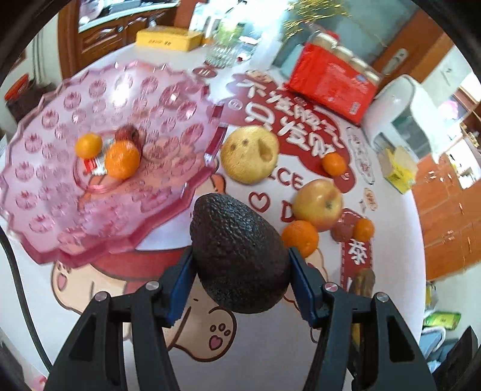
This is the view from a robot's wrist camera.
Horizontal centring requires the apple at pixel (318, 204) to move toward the left.
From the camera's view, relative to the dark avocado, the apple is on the right.
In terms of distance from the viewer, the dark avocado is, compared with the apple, closer.
